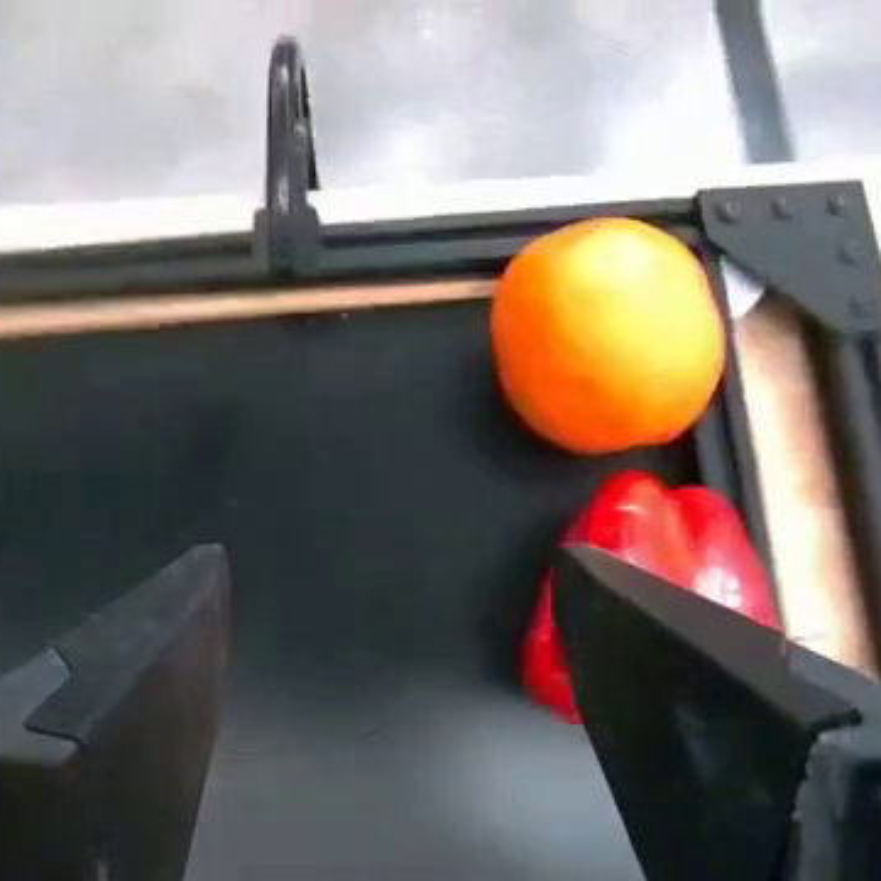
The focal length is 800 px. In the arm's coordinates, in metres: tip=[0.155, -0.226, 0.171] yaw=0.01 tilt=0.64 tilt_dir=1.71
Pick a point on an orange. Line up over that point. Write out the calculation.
Orange: at (608, 331)
Spot straight below the gripper: (409, 632)
Gap right in the image ~ 0.062 m
Gap up in the image ~ 0.085 m
Image right, in the arm's axes = (cos(yaw), sin(yaw)) = (cos(0.01), sin(0.01)) = (1.000, 0.010)
Image up, in the arm's axes = (-sin(yaw), cos(yaw)) = (-0.010, 1.000)
Move = gap right * image right + gap up * image up = 0.062 * (1.000, 0.010) + 0.085 * (-0.010, 1.000) = (0.061, 0.086) m
Target = tip + move = (0.155, -0.226) + (0.061, 0.086) = (0.216, -0.140) m
Distance to move = sqrt(0.061**2 + 0.086**2) = 0.105 m
Lined up to begin with (within 0.02 m)? 0.105 >= 0.02, so no
